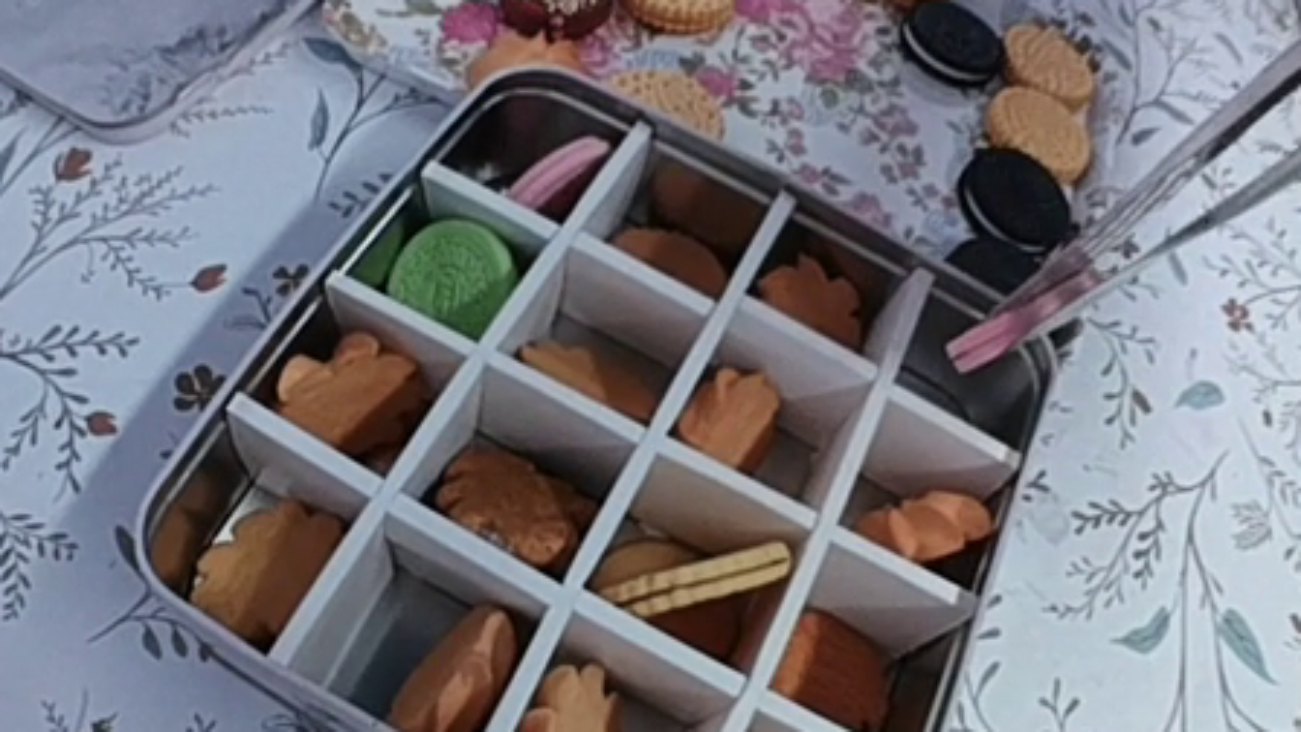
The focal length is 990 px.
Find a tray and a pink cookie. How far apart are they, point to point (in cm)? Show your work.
Tray: pixel (881, 425), depth ~ 25.8 cm
Pink cookie: pixel (559, 178), depth ~ 26.8 cm
Difference across the image ~ 11.0 cm
Depth difference = 26.8 - 25.8 = 1.0 cm
Total distance = sqrt(difference across the image**2 + depth difference**2) = sqrt(11.0**2 + 1.0**2) = 11.0 cm
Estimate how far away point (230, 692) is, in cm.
23.0
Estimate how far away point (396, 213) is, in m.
0.254
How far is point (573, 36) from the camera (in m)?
0.349
